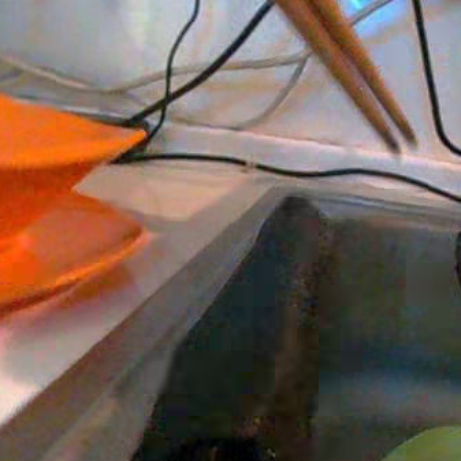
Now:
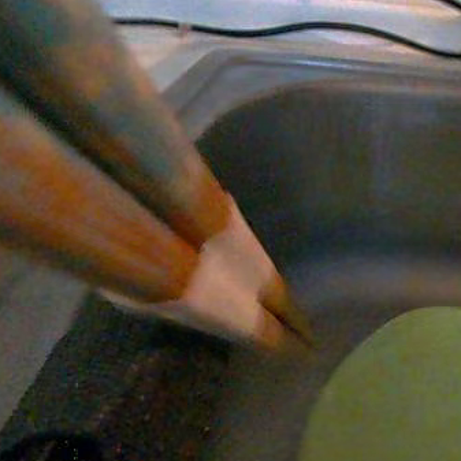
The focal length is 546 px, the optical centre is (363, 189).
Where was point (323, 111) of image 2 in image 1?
[367, 241]
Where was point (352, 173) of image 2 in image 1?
[386, 297]
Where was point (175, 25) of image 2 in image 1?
[243, 163]
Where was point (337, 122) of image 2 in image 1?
[377, 251]
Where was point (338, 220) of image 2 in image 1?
[371, 340]
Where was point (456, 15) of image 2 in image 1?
out of view
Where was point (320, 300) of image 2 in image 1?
[350, 414]
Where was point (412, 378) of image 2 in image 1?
out of view
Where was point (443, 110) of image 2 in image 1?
out of view
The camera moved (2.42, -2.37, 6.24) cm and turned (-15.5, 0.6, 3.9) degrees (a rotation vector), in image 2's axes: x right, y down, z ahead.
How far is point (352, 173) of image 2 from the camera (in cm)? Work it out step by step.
Same point in image 1: (386, 297)
Lens distortion: small
Without the rotation = (386, 297) rotated by (15.5, -0.6, -3.9) degrees = (382, 146)
Shift in x = 382 - 352 = 30 px
Pixels from centre = 382 - 363 = 19 px
Depth = (focal length * move right - pixels from centre * move ahead) / shift = (546 * 2.42 - 19 * 6.24) / 30 = (1321.32 - 118.56) / 30 = 1202.76 / 30 = 40.1 cm
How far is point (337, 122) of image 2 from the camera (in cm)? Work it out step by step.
Same point in image 1: (377, 251)
Lens distortion: small
Without the rotation = (377, 251) rotated by (15.5, -0.6, -3.9) degrees = (370, 102)
Shift in x = 370 - 337 = 33 px
Pixels from centre = 370 - 363 = 7 px
Depth = (focal length * move right - pixels from centre * move ahead) / shift = (546 * 2.42 - 7 * 6.24) / 33 = (1321.32 - 43.68) / 33 = 1277.64 / 33 = 38.7 cm
